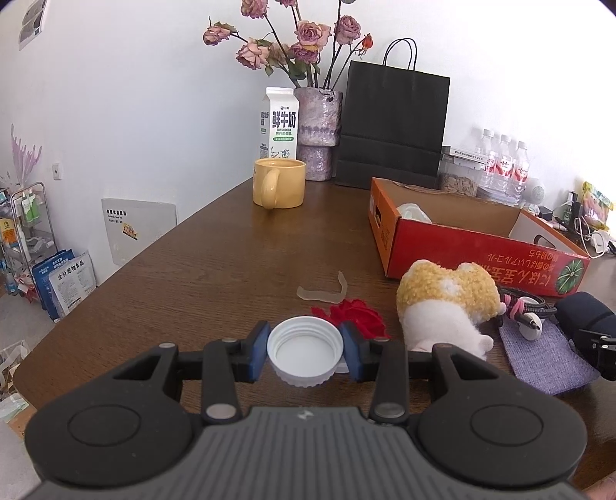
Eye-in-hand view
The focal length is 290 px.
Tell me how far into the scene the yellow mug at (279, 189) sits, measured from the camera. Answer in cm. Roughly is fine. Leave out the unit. 48
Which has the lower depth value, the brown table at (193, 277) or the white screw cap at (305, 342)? white screw cap
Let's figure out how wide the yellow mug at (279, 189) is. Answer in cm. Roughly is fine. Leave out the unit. 9
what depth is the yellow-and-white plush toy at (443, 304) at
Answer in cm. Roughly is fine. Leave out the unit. 20
